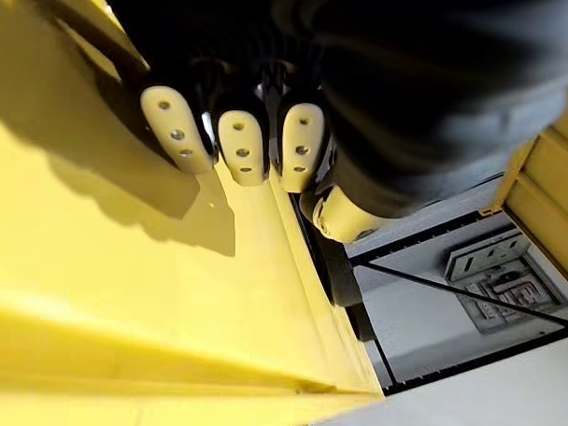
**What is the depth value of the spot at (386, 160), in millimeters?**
approx. 66 mm

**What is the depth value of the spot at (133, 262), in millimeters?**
approx. 69 mm

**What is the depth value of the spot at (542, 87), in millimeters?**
approx. 49 mm

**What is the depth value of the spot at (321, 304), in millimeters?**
approx. 283 mm

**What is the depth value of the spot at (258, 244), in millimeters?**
approx. 165 mm

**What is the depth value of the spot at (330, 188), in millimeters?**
approx. 94 mm

